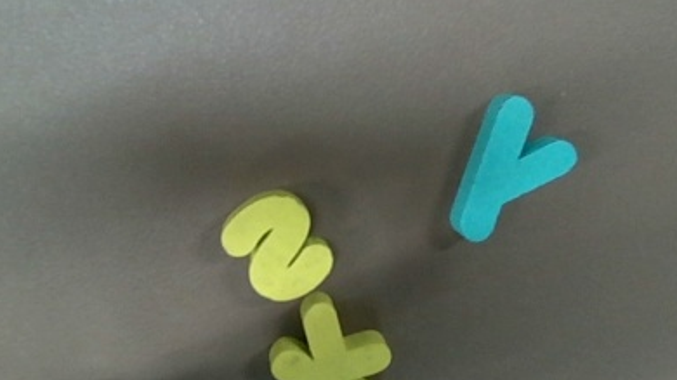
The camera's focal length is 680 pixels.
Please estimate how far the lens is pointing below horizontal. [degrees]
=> ~76 deg
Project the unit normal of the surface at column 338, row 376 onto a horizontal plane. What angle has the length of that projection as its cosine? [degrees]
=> ~88 deg
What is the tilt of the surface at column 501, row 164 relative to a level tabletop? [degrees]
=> ~3 deg
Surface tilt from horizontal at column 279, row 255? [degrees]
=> ~3 deg
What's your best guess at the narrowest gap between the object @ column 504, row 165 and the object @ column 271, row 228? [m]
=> ~0.029 meters
